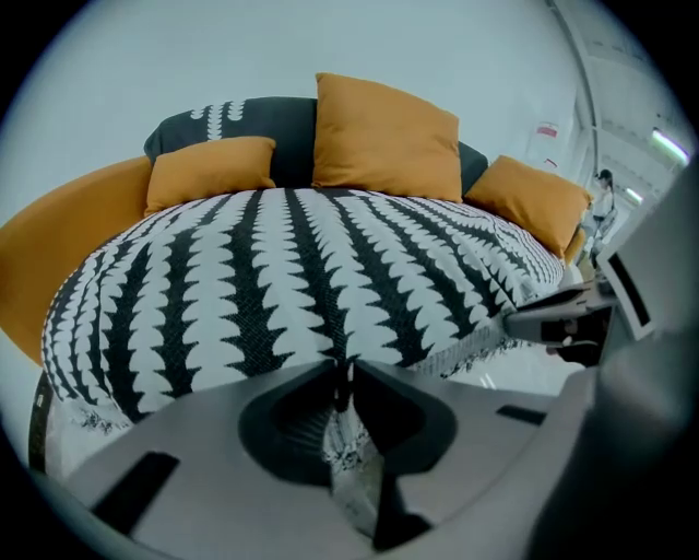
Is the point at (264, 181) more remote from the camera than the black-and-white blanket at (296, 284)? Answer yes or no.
Yes.

